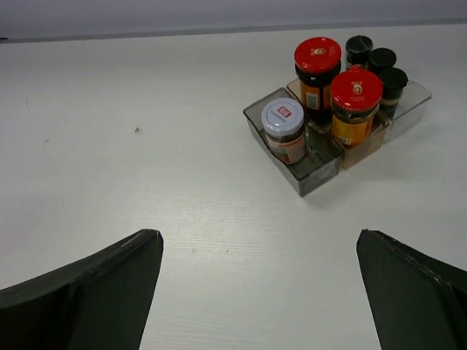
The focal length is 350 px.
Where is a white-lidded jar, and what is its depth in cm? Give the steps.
Location: (283, 113)
Edge pixels: (265, 132), (304, 129)
Size in the image = sqrt((304 - 265)^2 + (132 - 129)^2) = 39 px
Actual size: about 5.5 cm
Depth = focal length * actual size / size in the image = 350 * 5.5 / 39 = 49.4 cm
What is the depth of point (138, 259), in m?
0.123
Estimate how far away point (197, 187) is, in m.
0.570
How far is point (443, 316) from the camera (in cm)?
7.9
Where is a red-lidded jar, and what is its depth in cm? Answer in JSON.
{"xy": [357, 89], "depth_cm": 43.7}
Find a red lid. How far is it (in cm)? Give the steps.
Location: (318, 54)
Edge pixels: (294, 55), (340, 55)
Size in the image = 340 - 294 = 46 px
Actual size: about 6.4 cm
Depth = focal length * actual size / size in the image = 350 * 6.4 / 46 = 48.7 cm
